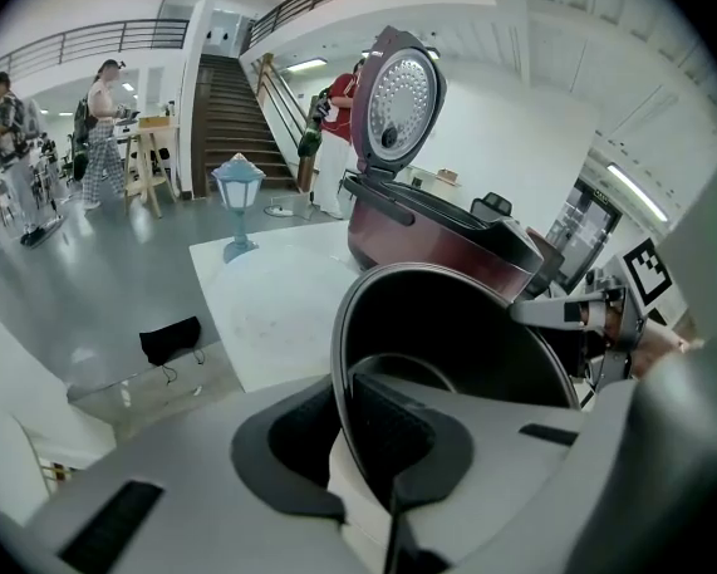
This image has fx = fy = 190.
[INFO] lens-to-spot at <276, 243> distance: 41.2 cm
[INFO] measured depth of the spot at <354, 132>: 27.1 cm
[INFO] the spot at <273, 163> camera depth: 222.3 cm
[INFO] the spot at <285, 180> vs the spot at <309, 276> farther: the spot at <285, 180>
